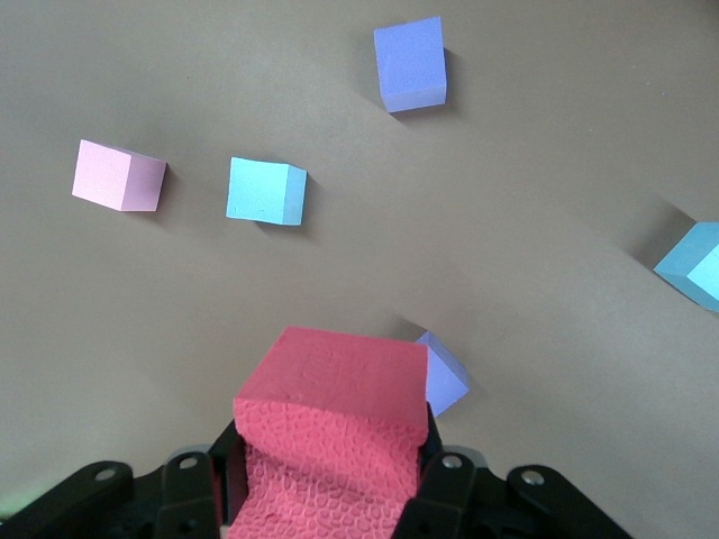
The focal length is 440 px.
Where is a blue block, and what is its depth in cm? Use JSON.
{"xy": [410, 49], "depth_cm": 39.0}
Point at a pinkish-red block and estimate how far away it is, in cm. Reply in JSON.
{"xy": [330, 410], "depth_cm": 13.0}
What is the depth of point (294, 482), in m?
0.133
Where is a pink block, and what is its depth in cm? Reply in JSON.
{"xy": [118, 179], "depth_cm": 44.8}
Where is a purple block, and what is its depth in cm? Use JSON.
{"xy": [447, 378], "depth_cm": 42.0}
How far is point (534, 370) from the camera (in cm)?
46.5
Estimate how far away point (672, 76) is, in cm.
41.1
